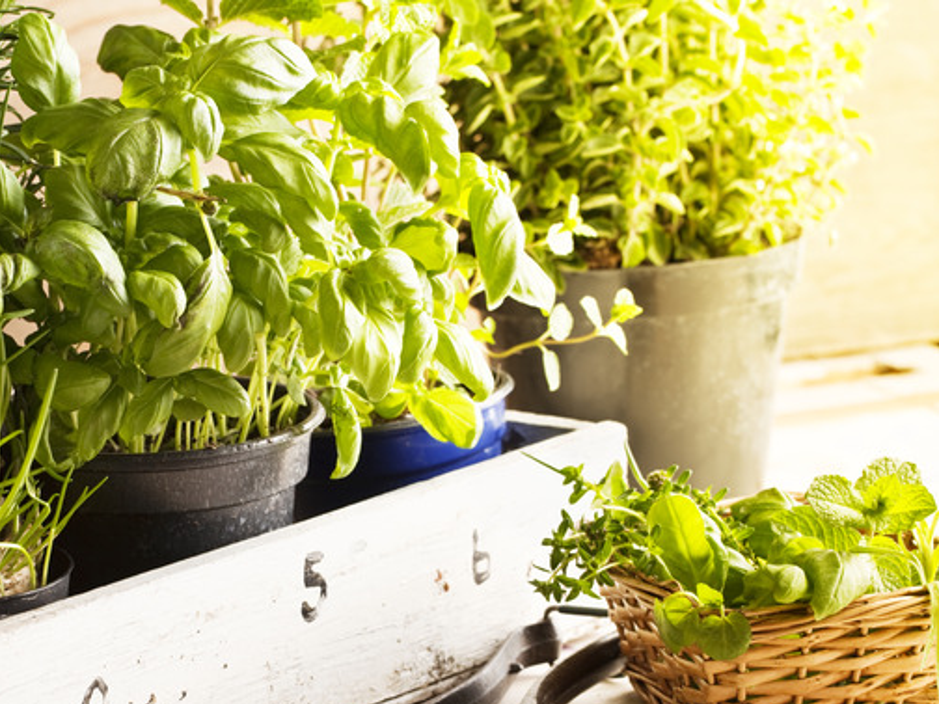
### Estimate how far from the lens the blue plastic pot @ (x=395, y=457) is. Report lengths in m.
Approximately 1.35 m.

